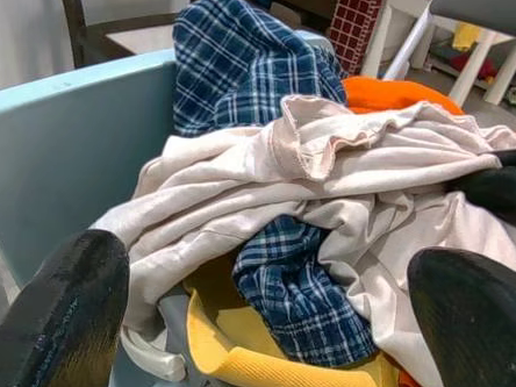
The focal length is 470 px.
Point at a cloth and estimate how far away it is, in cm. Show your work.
Location: (279, 274)
Opposite edges: (265, 227), (331, 366)
Apparent span = √((331 - 265)² + (366 - 227)²) = 154 px
Real span ≈ 7.7 cm
Depth = focal length × real span / apparent span = 470 × 7.7 / 154 = 23.5 cm
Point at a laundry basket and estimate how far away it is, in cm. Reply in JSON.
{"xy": [47, 152], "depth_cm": 31.5}
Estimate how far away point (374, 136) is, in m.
0.257
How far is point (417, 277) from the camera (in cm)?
10.1
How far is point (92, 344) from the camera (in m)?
0.075
